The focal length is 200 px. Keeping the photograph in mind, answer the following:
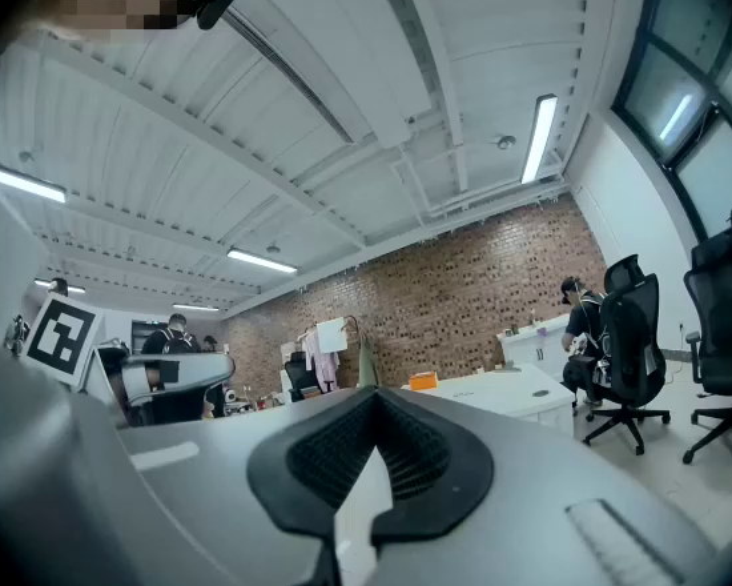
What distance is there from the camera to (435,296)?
275.8 centimetres

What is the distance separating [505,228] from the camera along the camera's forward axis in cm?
238.6

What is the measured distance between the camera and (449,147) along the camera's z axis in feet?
5.786

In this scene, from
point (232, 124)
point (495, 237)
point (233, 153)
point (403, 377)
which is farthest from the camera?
point (403, 377)

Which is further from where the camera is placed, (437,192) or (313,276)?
(313,276)

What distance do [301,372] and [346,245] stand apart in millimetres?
2270

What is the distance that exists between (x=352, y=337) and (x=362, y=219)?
1.921 metres

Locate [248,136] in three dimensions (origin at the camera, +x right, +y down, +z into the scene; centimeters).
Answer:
(-105.0, -135.2, 135.0)

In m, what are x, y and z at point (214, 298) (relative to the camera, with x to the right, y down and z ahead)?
(-4.259, 0.190, 4.976)

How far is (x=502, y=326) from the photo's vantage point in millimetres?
2274

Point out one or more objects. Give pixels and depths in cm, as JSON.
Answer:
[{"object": "table", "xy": [497, 388], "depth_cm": 73.4}]

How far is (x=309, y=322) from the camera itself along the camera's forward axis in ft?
12.564

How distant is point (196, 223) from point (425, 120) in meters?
2.993

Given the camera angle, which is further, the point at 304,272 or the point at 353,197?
the point at 304,272

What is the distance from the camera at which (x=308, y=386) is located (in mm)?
2832

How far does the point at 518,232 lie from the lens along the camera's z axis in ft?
7.517

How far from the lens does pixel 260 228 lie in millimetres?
2657

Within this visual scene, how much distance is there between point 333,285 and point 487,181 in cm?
303.4
